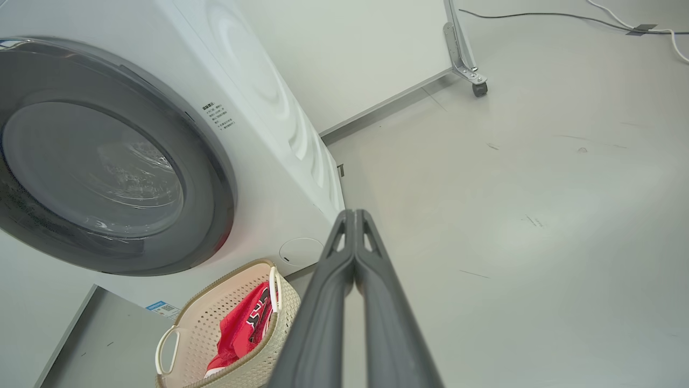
Question: From where the camera sits, does the surface at 569,268 lie nearer than the surface at 101,82? (Y/N)
Answer: N

Question: How far away from the viewer does the surface at 400,115 sit?
Answer: approximately 43in

Question: Compare the depth of the surface at 471,366 and the surface at 264,85. Which is farther?
Answer: the surface at 264,85

Question: For this image, is the camera closer to the surface at 537,337 or not, when compared with the surface at 248,313? (Y/N)
Answer: Y

Question: what's the real distance the surface at 400,115 to the surface at 569,268
Answer: approximately 33in

